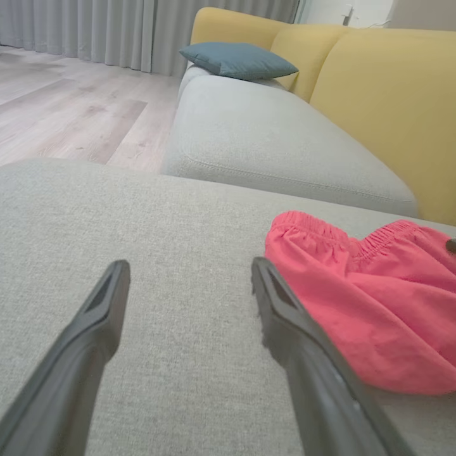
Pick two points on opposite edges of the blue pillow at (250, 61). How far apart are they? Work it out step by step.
Physical span ≈ 55.1 cm
Edges: (187, 59), (291, 63)
Span in pixels = √((291 − 187)² + (63 − 59)²) = 104 px
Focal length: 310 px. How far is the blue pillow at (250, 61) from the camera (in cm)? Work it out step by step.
Distance from the camera = focal length × physical span ÷ span in pixels = 310 × 55.1 ÷ 104 = 164.2 cm
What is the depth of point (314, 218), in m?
0.239
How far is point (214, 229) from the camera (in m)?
0.326
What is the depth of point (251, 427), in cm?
17.6
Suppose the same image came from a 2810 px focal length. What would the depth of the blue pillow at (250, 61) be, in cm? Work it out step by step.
Distance from the camera = focal length × physical span ÷ span in pixels = 2810 × 55.1 ÷ 104 = 1488.8 cm
